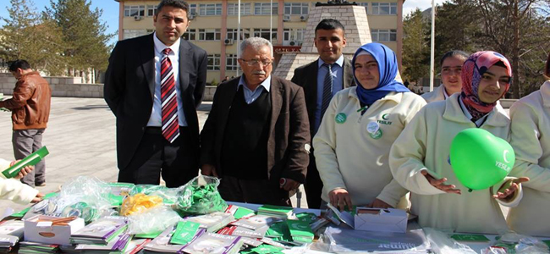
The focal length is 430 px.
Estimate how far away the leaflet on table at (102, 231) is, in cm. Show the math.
Edges: (73, 243), (124, 217)
Real size ≈ 25.5 cm
Apparent size = √((124 - 73)² + (243 - 217)²) = 57 px
Depth = focal length × real size / apparent size = 430 × 25.5 / 57 = 192.4 cm
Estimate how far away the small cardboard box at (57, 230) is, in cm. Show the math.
Edges: (24, 222), (84, 225)
Real size ≈ 26.9 cm
Apparent size = √((84 - 24)² + (225 - 222)²) = 60 px
Depth = focal length × real size / apparent size = 430 × 26.9 / 60 = 192.8 cm
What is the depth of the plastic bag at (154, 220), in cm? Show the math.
Edges: (128, 229), (178, 213)
Real size ≈ 25.8 cm
Apparent size = √((178 - 128)² + (229 - 213)²) = 52 px
Depth = focal length × real size / apparent size = 430 × 25.8 / 52 = 213.3 cm
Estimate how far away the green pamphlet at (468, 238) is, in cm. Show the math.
Edges: (451, 237), (487, 238)
Real size ≈ 17.5 cm
Apparent size = √((487 - 451)² + (238 - 237)²) = 36 px
Depth = focal length × real size / apparent size = 430 × 17.5 / 36 = 209.0 cm
